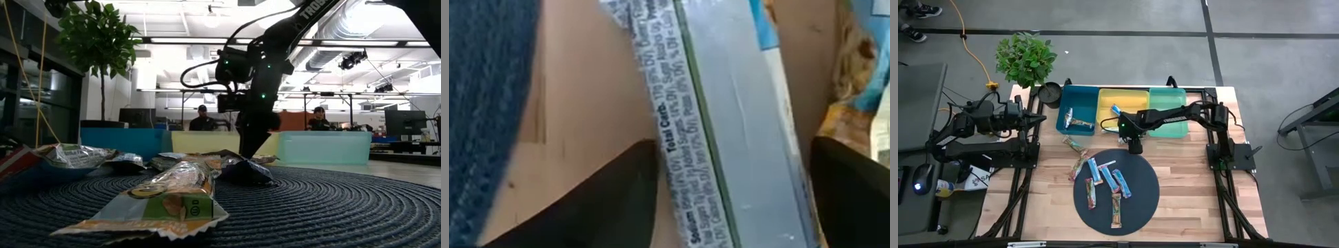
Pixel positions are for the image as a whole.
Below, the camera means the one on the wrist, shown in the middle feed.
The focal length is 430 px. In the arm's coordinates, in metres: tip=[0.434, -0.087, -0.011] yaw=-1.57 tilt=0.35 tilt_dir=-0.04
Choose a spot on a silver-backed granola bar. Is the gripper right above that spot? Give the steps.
Silver-backed granola bar: at (714, 107)
Going straight down, the gripper lands at: (735, 153)
Offset right in the picture: about -0.006 m
Offset up in the picture: about 0.013 m
Picture right, in the arm's axes = (cos(yaw), sin(yaw)) = (cos(-1.57), sin(-1.57)) = (0.001, -1.000)
Picture up, in the arm's axes = (-sin(yaw), cos(yaw)) = (1.000, 0.001)
Move = offset right * picture right + offset up * picture up = -0.006 * (0.001, -1.000) + 0.013 * (1.000, 0.001) = (0.013, 0.006) m
Goal = tip + move = (0.434, -0.087) + (0.013, 0.006) = (0.447, -0.081) m
Length of the move = sqrt(0.013^2 + 0.006^2) = 0.014 m
Lined up (within 0.02 m)? 0.014 < 0.02, so yes
